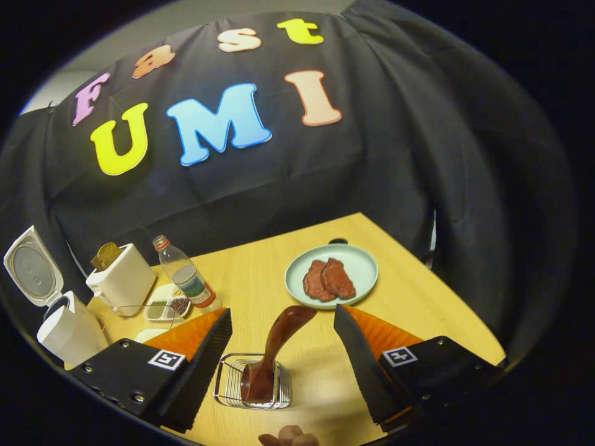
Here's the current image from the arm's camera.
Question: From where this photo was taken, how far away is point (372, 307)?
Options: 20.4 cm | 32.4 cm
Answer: 32.4 cm

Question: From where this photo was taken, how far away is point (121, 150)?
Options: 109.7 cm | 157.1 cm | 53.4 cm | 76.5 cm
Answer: 53.4 cm

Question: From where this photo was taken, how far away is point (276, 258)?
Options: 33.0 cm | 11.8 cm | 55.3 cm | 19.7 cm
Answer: 55.3 cm

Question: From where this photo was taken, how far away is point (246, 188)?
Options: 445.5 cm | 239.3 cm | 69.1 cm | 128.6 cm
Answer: 69.1 cm

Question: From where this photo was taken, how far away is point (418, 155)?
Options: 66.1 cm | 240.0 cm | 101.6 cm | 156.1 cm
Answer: 66.1 cm

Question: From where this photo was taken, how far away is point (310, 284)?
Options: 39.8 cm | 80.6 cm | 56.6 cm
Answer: 39.8 cm

